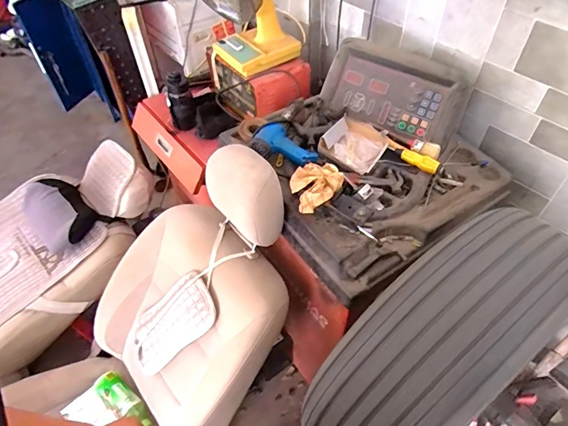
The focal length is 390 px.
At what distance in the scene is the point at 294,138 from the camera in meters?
1.039

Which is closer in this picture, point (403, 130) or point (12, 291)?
point (403, 130)

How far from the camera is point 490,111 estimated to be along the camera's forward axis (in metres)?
1.086

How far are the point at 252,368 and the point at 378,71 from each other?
831mm

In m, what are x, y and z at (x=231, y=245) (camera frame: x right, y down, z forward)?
(-0.127, 0.080, 0.998)

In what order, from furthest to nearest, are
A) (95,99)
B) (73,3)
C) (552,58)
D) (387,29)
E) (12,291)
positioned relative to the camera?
(95,99) → (73,3) → (12,291) → (387,29) → (552,58)

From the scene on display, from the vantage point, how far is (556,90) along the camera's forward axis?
920 mm

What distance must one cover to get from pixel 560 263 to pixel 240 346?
0.652 m

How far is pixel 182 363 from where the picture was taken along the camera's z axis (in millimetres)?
1018

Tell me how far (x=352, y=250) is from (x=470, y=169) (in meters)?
0.472

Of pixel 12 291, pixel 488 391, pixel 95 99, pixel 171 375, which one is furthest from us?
pixel 95 99

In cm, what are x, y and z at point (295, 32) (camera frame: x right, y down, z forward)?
(4.4, -64.0, 139.8)

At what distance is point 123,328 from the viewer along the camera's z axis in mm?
1179

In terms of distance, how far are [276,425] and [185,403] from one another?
1.656ft

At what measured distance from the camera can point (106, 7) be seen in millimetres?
1650

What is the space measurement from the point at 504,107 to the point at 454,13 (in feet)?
0.950

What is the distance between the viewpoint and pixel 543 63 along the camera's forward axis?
906 millimetres

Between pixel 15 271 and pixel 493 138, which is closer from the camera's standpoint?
pixel 493 138

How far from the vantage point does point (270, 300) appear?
0.899 metres

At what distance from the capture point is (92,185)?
1.488 m

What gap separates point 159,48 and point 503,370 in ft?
5.084

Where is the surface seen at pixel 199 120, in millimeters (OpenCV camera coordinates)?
(-262, -292, 1269)

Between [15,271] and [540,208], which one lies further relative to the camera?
[15,271]
